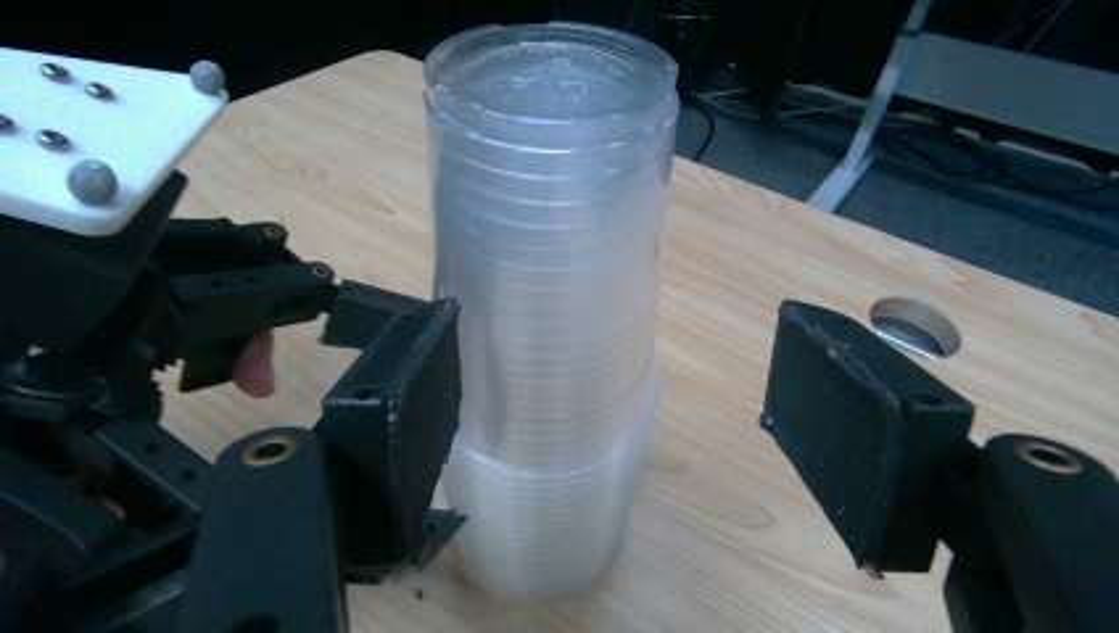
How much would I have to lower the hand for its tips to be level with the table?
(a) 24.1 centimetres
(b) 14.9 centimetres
(b)
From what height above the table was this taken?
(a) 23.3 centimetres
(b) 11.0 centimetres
(a)
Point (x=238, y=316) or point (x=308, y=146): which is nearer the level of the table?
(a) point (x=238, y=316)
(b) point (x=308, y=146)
(b)
